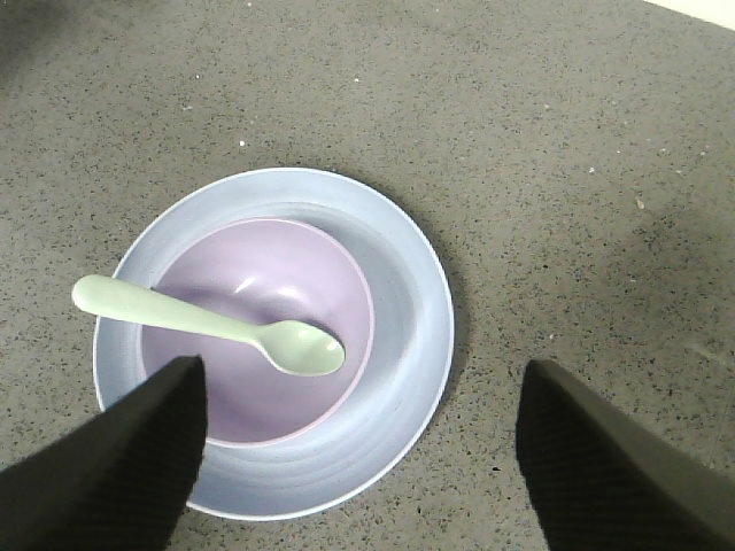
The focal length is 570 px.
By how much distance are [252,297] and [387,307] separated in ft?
0.296

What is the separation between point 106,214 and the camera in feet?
1.406

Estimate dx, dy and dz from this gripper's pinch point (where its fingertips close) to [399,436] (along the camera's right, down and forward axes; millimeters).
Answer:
(18, 74, 210)

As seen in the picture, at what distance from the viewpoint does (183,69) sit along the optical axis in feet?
1.607

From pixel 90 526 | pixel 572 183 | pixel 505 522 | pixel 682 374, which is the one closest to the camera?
pixel 90 526

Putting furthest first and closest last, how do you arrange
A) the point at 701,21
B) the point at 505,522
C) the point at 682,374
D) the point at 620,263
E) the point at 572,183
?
the point at 701,21
the point at 572,183
the point at 620,263
the point at 682,374
the point at 505,522

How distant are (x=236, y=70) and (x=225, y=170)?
103mm

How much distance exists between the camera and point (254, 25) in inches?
20.01

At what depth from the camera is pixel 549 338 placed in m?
0.370

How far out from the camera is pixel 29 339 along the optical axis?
0.390 meters

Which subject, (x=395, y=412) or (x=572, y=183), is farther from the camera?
(x=572, y=183)

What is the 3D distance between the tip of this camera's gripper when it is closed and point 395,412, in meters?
0.233

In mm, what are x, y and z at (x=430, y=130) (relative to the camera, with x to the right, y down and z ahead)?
(49, -101, 447)

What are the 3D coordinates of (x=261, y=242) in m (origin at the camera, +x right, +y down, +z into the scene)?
(-0.068, -0.010, 0.363)

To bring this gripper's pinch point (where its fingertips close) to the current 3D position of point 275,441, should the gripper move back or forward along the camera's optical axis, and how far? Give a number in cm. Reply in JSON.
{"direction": "forward", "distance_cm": 17.3}

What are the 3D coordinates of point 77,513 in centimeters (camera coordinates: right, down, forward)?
(-3.4, 3.0, 6.7)

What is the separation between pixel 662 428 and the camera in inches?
13.55

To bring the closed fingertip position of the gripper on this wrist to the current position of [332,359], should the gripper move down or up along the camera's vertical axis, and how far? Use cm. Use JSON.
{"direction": "down", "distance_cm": 3.2}

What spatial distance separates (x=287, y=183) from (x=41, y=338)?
198 millimetres

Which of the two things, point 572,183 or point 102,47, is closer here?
point 572,183

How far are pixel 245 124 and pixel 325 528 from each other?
0.303 meters

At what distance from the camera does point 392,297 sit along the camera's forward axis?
1.237 feet

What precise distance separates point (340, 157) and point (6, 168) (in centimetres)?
26.5

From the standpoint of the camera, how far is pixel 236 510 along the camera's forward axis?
31.4 centimetres

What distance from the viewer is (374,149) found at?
441mm

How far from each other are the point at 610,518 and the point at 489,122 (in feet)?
1.303
